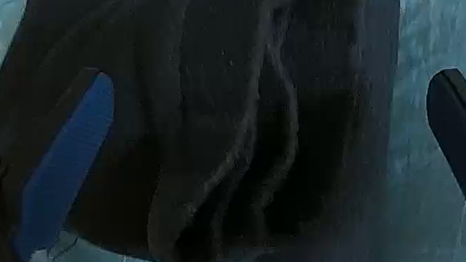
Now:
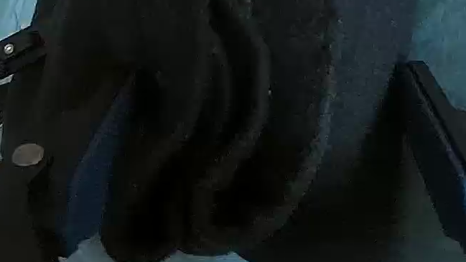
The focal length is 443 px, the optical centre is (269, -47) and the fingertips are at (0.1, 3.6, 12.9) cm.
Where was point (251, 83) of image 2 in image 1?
[283, 122]
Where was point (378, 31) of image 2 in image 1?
[375, 86]
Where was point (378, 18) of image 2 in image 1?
[375, 76]
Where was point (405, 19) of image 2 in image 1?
[390, 78]
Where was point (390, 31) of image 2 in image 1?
[381, 86]
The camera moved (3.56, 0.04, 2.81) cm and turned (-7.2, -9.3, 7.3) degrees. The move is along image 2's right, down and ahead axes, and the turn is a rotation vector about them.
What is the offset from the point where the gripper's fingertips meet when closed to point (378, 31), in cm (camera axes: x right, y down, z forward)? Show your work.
In image 1: (375, 86)
Lens distortion: small
With the camera's turn undone = (375, 86) rotated by (7.2, 9.3, -7.3) degrees = (464, 14)
Shift in x = 464 - 378 = 86 px
Pixels from centre = 464 - 269 = 195 px
Depth = (focal length * move right - pixels from centre * move ahead) / shift = (443 * 3.56 - 195 * 2.81) / 86 = (1577.08 - 547.95) / 86 = 1029.13 / 86 = 12.0 cm
Right of the camera = (x - centre x) * depth / focal length = (378 - 269) * 12.0 / 443 = 3.0 cm
Down from the camera = (y - centre y) * depth / focal length = (31 - (-47)) * 12.0 / 443 = 2.1 cm
Offset = (right, down, depth) - fingertips = (3.0, 2.1, 12.0) - (0.1, 3.6, 12.9) = (2.9, -1.5, -0.9) cm
Between the fingers? maybe
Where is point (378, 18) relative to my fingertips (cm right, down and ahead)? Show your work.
In image 1: (375, 76)
Lens distortion: small
With the camera's turn undone = (375, 76) rotated by (7.2, 9.3, -7.3) degrees = (463, 4)
Shift in x = 463 - 378 = 85 px
Pixels from centre = 463 - 269 = 194 px
Depth = (focal length * move right - pixels from centre * move ahead) / shift = (443 * 3.56 - 194 * 2.81) / 85 = (1577.08 - 545.14) / 85 = 1031.94 / 85 = 12.1 cm
Right of the camera = (x - centre x) * depth / focal length = (378 - 269) * 12.1 / 443 = 3.0 cm
Down from the camera = (y - centre y) * depth / focal length = (18 - (-47)) * 12.1 / 443 = 1.8 cm
Offset = (right, down, depth) - fingertips = (3.0, 1.8, 12.1) - (0.1, 3.6, 12.9) = (2.9, -1.8, -0.8) cm
Between the fingers? no
